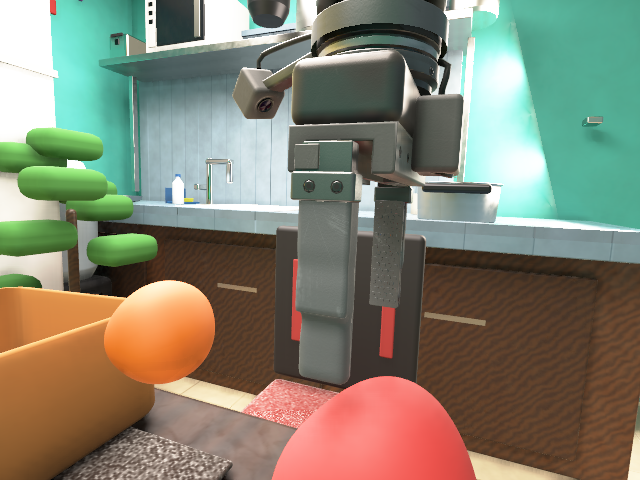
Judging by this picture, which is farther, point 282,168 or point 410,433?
point 282,168

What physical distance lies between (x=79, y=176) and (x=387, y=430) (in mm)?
1535

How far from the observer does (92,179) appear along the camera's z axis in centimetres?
139.2

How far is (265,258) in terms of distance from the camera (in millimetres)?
1794

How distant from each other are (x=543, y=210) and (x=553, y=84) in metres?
0.784

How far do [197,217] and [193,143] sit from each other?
162.0 cm

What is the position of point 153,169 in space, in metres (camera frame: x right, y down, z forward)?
(-1.499, -0.635, 3.343)

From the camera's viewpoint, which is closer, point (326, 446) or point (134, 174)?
point (326, 446)

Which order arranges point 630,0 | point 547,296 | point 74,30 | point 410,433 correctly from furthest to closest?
point 74,30 > point 630,0 > point 547,296 > point 410,433

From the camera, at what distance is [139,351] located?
0.962 feet

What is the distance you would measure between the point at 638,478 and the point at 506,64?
7.448 ft

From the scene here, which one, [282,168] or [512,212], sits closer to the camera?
[512,212]

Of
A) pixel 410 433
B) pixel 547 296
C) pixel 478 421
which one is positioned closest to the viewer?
pixel 410 433

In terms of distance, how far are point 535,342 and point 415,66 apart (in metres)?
1.523

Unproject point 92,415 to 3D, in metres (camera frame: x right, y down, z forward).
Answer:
(-0.227, 0.175, 0.371)

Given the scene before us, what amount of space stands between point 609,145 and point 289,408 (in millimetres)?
2449

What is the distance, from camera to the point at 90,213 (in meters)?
1.621

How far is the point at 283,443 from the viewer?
42.1cm

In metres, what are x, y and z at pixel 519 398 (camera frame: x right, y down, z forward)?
(0.773, 0.614, 1.438)

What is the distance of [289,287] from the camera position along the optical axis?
3.502ft

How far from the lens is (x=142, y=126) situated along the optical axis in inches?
131.54

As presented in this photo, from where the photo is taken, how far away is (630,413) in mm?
1327

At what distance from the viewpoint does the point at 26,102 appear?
61.29 inches
